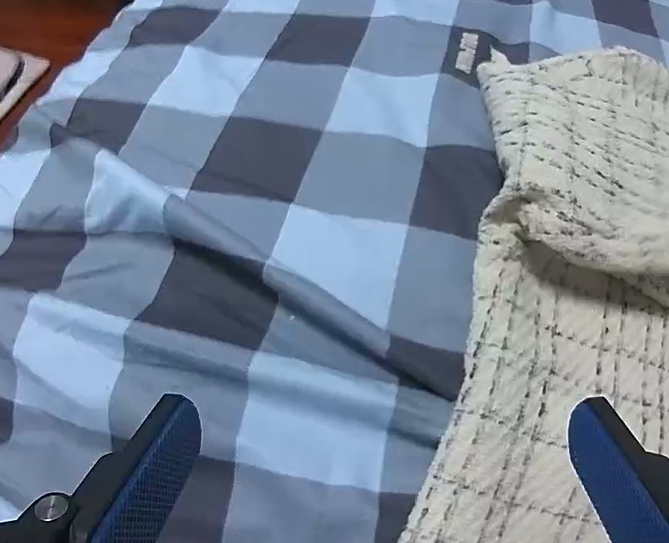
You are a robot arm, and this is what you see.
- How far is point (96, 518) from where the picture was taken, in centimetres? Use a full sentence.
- The estimated depth of point (96, 518) from the camera is 7.0 centimetres.
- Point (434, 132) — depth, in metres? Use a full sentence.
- The depth of point (434, 132) is 0.357 metres.
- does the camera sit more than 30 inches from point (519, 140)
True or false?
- false
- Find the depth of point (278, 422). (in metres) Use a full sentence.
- In camera coordinates, point (278, 422) has a depth of 0.260 metres.
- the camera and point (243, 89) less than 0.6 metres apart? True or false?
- true
